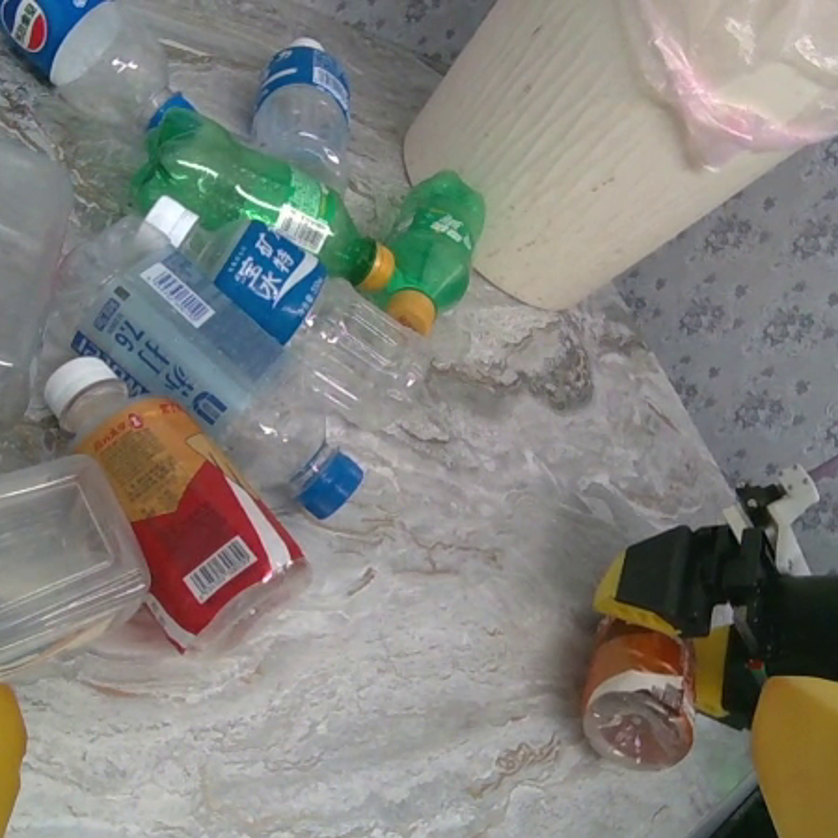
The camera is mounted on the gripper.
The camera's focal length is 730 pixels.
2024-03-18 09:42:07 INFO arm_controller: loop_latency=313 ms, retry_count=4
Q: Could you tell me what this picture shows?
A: A group of empty plastic bottles and clear containers lies on a marble-patterned surface beside a lined cream bin, while a black and yellow gripper holds another bottle at the lower right.
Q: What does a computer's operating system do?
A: It manages the computer's hardware and lets other programs run on it.
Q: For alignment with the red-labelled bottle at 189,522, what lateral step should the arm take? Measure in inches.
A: left: 2.8in
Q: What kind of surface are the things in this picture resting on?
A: They are resting on a grey and white surface with a marble-like pattern.
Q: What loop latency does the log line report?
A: The log line reports a loop latency of 313 ms.
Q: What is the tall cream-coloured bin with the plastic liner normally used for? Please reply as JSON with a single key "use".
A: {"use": "holding rubbish"}
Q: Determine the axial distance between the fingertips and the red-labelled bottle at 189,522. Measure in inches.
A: ~6.2in
